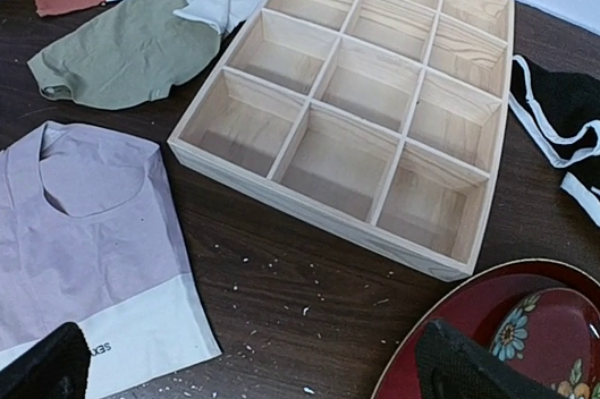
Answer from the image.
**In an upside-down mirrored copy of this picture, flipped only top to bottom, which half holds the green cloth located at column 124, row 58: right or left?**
left

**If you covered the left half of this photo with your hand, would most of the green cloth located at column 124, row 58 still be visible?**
no

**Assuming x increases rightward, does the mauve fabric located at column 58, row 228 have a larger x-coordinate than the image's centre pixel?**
no

